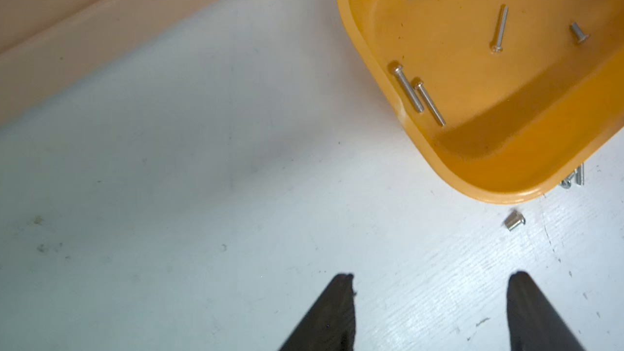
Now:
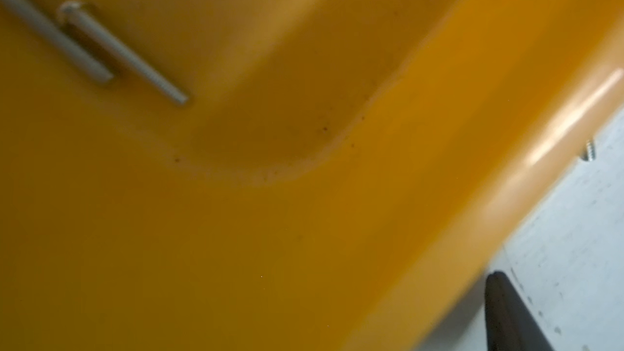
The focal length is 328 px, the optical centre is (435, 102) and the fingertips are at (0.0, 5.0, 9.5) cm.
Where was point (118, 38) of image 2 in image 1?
[427, 96]
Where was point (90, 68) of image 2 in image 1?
[418, 105]
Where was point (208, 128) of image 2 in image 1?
[448, 137]
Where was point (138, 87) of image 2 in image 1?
[429, 115]
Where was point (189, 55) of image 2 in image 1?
[448, 109]
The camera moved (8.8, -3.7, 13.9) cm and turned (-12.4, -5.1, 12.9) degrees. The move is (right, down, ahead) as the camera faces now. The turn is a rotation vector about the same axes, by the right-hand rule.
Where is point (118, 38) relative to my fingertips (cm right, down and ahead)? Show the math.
In image 1: (427, 96)
Lens distortion: small
With the camera's turn undone = (427, 96) rotated by (12.4, 5.1, -12.9) degrees = (447, 23)
Disparity in x = 447 − 118 = 329 px
Pixels from centre = 447 − 435 = 12 px
Depth = (focal length × move right − pixels from centre × move ahead) ÷ disparity = (328 × 8.8 − 12 × 13.9) ÷ 329 = (2886.4 − 166.8) ÷ 329 = 2719.6 ÷ 329 = 8.3 cm
Right of the camera = (x − centre x) × depth ÷ focal length = (118 − 435) × 8.3 ÷ 328 = -8.0 cm
Down from the camera = (y − centre y) × depth ÷ focal length = (38 − 102) × 8.3 ÷ 328 = -1.6 cm
From the fingertips = (right, down, depth) − fingertips = (-8.0, -1.6, 8.3) − (0.0, 5.0, 9.5) = (-8.0, -6.6, -1.2) cm
Between the fingers? no
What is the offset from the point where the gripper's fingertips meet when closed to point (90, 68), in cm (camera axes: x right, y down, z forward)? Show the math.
In image 1: (418, 105)
Lens distortion: small
With the camera's turn undone = (418, 105) rotated by (12.4, 5.1, -12.9) degrees = (440, 34)
Disparity in x = 440 − 90 = 350 px
Pixels from centre = 440 − 435 = 5 px
Depth = (focal length × move right − pixels from centre × move ahead) ÷ disparity = (328 × 8.8 − 5 × 13.9) ÷ 350 = (2886.4 − 69.5) ÷ 350 = 2816.9 ÷ 350 = 8.0 cm
Right of the camera = (x − centre x) × depth ÷ focal length = (90 − 435) × 8.0 ÷ 328 = -8.4 cm
Down from the camera = (y − centre y) × depth ÷ focal length = (68 − 102) × 8.0 ÷ 328 = -0.8 cm
From the fingertips = (right, down, depth) − fingertips = (-8.4, -0.8, 8.0) − (0.0, 5.0, 9.5) = (-8.4, -5.8, -1.5) cm
Between the fingers? no
